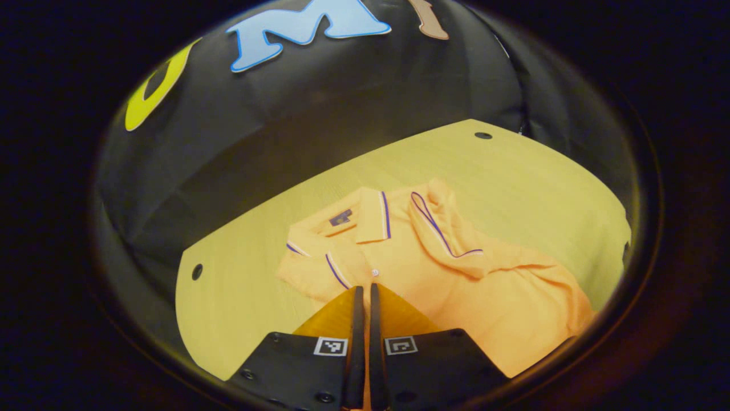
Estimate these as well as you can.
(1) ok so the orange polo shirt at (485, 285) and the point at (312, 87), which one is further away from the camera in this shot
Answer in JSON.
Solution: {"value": "point at (312, 87)"}
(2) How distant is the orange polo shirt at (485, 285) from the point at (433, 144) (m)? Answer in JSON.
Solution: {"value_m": 0.399}
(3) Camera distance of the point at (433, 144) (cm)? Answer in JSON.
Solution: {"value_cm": 42.2}
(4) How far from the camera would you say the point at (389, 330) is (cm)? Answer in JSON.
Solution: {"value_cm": 7.4}
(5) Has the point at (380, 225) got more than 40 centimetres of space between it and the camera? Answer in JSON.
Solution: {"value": false}
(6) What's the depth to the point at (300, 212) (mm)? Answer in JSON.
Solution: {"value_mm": 354}
